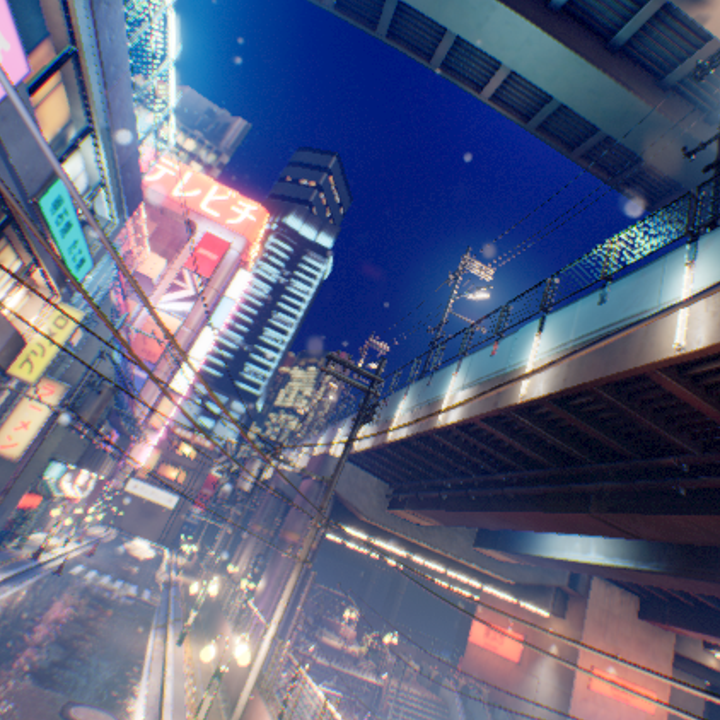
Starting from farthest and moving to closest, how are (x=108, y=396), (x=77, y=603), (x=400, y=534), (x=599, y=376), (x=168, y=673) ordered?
(x=400, y=534), (x=77, y=603), (x=108, y=396), (x=168, y=673), (x=599, y=376)

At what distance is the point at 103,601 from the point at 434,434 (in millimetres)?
16729

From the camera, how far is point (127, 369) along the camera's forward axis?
3944 centimetres

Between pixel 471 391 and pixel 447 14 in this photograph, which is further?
pixel 447 14

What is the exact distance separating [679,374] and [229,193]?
2081 inches

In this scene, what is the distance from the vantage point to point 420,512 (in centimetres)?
2731

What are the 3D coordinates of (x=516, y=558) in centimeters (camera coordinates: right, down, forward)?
(839, 1023, 2949)

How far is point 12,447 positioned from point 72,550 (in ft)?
49.4

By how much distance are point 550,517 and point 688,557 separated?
4.92 m

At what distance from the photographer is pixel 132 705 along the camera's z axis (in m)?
15.4

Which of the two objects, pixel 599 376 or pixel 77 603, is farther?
pixel 77 603

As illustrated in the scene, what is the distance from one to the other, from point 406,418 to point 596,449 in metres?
8.50

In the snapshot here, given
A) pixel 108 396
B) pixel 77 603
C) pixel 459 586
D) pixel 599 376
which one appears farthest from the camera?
pixel 459 586

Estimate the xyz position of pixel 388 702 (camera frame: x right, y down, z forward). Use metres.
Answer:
(1.79, 17.81, 31.47)

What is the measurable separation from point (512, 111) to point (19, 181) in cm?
2032

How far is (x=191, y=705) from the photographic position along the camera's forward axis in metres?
16.3

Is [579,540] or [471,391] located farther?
[579,540]

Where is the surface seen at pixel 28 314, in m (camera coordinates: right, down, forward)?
(-9.93, -1.53, 17.67)

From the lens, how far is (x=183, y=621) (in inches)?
1071

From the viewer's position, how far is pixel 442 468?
23324mm

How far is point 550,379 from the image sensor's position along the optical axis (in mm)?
12873

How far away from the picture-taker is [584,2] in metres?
18.0

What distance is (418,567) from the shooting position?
151 feet
